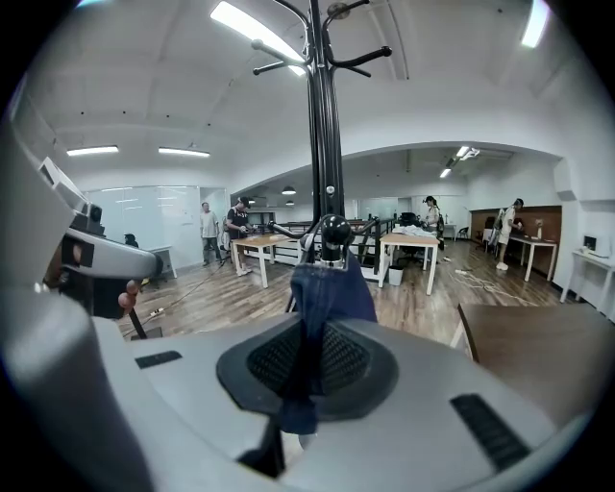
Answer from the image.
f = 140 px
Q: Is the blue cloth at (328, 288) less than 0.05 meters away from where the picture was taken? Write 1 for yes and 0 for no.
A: 0
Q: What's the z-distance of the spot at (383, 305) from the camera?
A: 156.8 centimeters
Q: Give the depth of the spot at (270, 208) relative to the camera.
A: 481.1 centimeters
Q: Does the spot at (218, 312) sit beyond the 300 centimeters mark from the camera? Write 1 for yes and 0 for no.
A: 0
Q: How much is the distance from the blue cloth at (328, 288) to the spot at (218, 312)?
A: 203.8 centimeters
